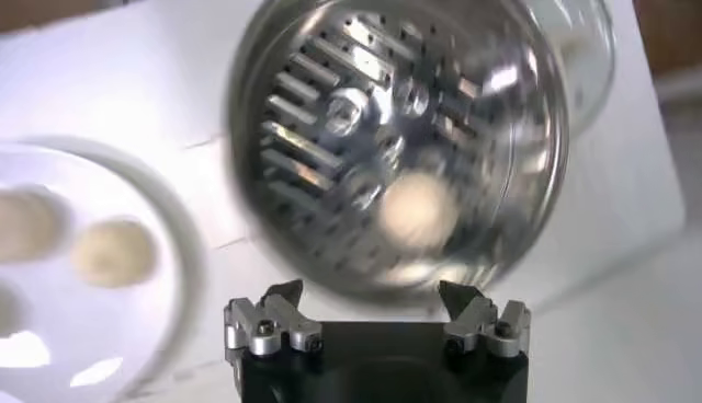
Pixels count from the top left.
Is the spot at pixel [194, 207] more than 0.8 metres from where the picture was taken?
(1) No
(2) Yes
1
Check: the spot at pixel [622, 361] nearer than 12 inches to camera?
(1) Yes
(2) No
2
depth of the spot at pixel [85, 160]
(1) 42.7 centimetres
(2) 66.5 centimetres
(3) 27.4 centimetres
1
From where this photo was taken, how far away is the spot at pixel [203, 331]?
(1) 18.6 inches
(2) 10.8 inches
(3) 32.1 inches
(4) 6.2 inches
1
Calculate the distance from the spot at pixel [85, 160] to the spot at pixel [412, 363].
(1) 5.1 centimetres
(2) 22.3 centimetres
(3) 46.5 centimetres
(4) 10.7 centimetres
3
